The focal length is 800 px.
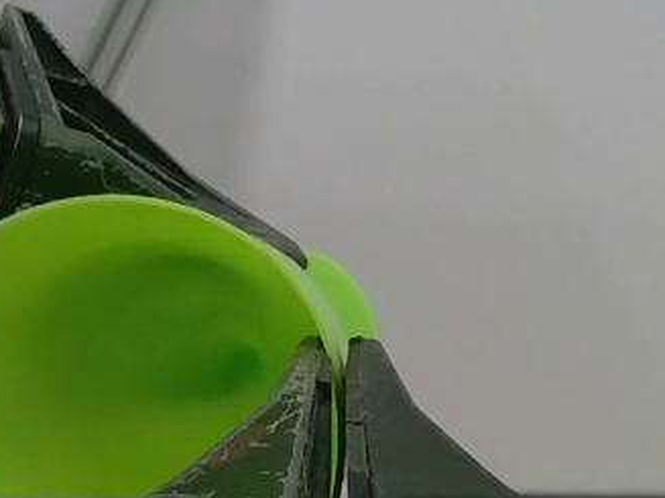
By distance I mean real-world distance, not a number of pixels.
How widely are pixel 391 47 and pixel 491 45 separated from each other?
85 millimetres

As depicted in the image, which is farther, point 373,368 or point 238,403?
point 238,403

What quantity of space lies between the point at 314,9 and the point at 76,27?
8.71 inches

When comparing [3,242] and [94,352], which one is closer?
[3,242]

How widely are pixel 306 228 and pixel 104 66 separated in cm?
25.2

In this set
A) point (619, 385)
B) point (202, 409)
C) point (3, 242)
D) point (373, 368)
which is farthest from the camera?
point (619, 385)

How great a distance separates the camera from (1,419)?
167mm

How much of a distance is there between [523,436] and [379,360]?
1.694 ft

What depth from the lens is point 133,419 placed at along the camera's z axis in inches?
7.43

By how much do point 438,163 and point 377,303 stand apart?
0.127 m

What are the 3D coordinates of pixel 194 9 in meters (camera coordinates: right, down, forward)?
(-0.128, -0.224, 0.747)

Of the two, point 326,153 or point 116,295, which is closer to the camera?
point 116,295

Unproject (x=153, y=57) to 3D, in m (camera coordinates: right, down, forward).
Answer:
(-0.170, -0.182, 0.763)

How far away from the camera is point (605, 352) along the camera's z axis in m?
0.592

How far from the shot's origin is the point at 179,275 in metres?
0.178

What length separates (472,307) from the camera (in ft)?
2.080

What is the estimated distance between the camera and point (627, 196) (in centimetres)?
58.5

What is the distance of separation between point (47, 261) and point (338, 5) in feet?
1.878

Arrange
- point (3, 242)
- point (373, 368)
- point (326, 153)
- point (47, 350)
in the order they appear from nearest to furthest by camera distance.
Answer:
point (373, 368) → point (3, 242) → point (47, 350) → point (326, 153)

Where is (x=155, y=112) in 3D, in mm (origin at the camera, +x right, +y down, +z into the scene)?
(-167, -129, 763)

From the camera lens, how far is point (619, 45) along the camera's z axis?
0.588 meters

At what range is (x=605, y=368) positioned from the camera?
59.2 centimetres

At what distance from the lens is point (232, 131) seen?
72.7cm
